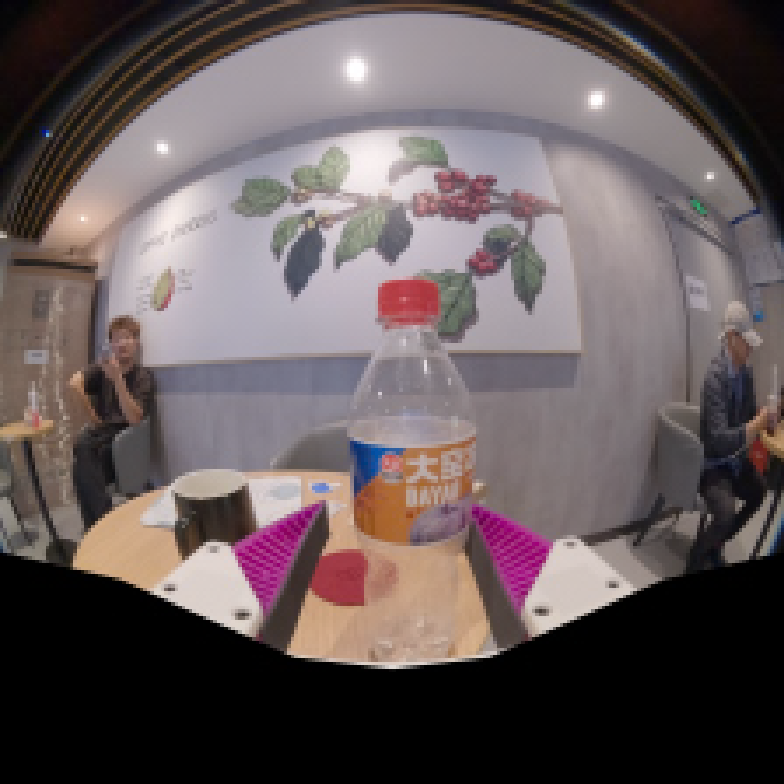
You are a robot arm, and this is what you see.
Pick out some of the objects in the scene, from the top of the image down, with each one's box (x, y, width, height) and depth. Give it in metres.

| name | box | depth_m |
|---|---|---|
| coffee plant wall picture | [231, 136, 333, 207] | 1.231 |
| gray chair | [270, 420, 80, 52] | 1.131 |
| black mug | [172, 469, 87, 91] | 0.233 |
| white paper | [140, 476, 161, 52] | 0.443 |
| red round coaster | [312, 550, 56, 56] | 0.262 |

